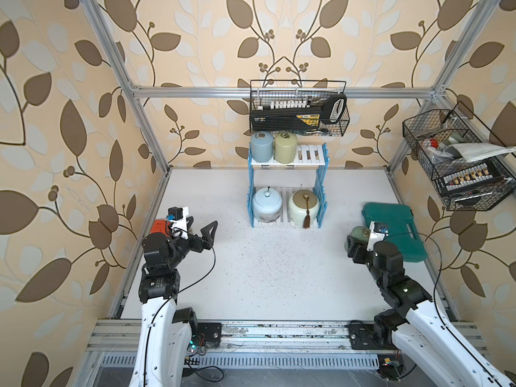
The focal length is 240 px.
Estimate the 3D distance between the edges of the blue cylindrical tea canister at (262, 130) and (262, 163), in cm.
11.9
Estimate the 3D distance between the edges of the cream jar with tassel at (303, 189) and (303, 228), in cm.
16.1
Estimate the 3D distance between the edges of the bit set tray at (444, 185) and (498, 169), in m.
0.13
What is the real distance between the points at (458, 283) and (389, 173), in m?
0.58
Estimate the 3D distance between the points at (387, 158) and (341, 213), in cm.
42.3
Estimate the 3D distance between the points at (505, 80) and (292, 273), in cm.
87.9
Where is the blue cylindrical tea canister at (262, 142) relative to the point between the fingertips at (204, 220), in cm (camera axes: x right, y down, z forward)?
18.5, -26.1, 4.8
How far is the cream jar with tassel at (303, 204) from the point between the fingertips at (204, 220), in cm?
38.9
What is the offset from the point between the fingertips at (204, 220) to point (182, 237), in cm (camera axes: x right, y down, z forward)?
-3.8, 3.7, -9.7
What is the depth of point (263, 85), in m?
0.93
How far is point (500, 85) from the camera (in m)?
0.68
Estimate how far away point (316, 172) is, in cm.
103.3
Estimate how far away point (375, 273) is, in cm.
65.1
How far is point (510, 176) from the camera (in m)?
0.63
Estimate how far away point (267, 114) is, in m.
0.83
